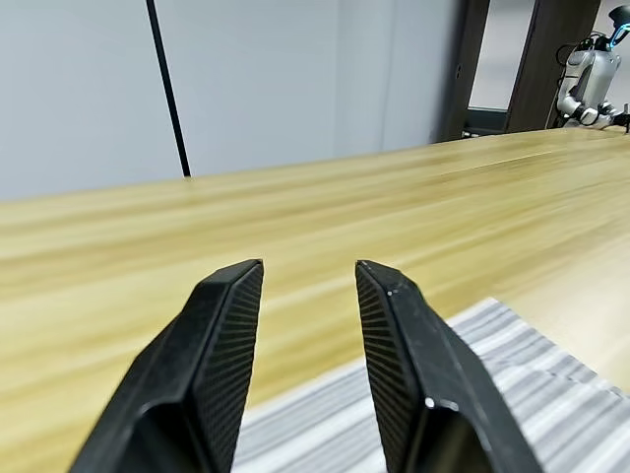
Question: Estimate how far from the lens the point at column 421, row 219 is.
A) 0.515 meters
B) 0.735 meters
Answer: A

Question: Figure out whether the point at column 519, row 405 or the point at column 260, row 271 is nearer the camera.
A) the point at column 260, row 271
B) the point at column 519, row 405
Answer: A

Question: depth from camera for the point at column 378, row 276
A) 0.078 meters
B) 0.165 meters
Answer: A

Question: Tell me which of the point at column 227, row 371 and the point at column 323, row 400 is more distant from the lens.
A) the point at column 323, row 400
B) the point at column 227, row 371
Answer: A

Question: How far off is the point at column 227, row 371 from the point at column 260, row 271?
A) 0.036 meters
B) 0.022 meters
Answer: A

Question: what is distance of the point at column 399, row 321 to the camera
A) 0.063 meters
B) 0.037 meters
Answer: A

